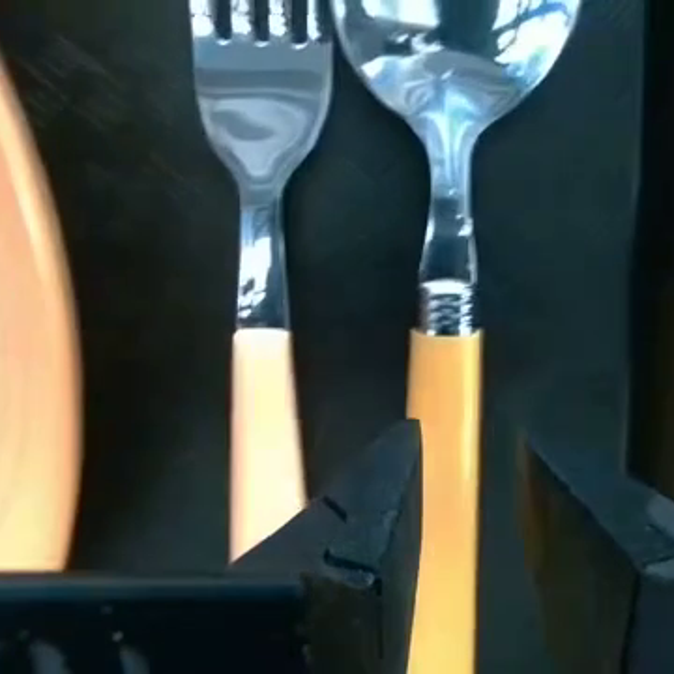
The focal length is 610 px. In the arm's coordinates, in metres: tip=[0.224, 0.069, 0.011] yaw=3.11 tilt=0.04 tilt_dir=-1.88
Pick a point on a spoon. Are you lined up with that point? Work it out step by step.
Spoon: pixel (448, 223)
Going straight down, the gripper lands at: (469, 413)
Gap right in the picture ~ -0.004 m
Gap up in the picture ~ 0.036 m
Picture right, in the arm's axes = (cos(yaw), sin(yaw)) = (cos(3.11), sin(3.11)) = (-1.000, 0.032)
Picture up, in the arm's axes = (-sin(yaw), cos(yaw)) = (-0.032, -1.000)
Move = gap right * picture right + gap up * picture up = -0.004 * (-1.000, 0.032) + 0.036 * (-0.032, -1.000) = (0.003, -0.036) m
New position = tip + move = (0.224, 0.069) + (0.003, -0.036) = (0.227, 0.033) m
Distance to move = sqrt(0.003**2 + (-0.036)**2) = 0.036 m
Lined up (within 0.02 m)? 0.036 >= 0.02, so no
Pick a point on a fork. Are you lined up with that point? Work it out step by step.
Fork: pixel (255, 281)
Going straight down, the gripper lands at: (469, 413)
Gap right in the picture ~ -0.041 m
Gap up in the picture ~ 0.025 m
Picture right, in the arm's axes = (cos(yaw), sin(yaw)) = (cos(3.11), sin(3.11)) = (-1.000, 0.032)
Picture up, in the arm's axes = (-sin(yaw), cos(yaw)) = (-0.032, -1.000)
Move = gap right * picture right + gap up * picture up = -0.041 * (-1.000, 0.032) + 0.025 * (-0.032, -1.000) = (0.040, -0.026) m
New position = tip + move = (0.224, 0.069) + (0.040, -0.026) = (0.264, 0.043) m
Distance to move = sqrt(0.040**2 + (-0.026)**2) = 0.048 m
Lined up (within 0.02 m)? 0.048 >= 0.02, so no
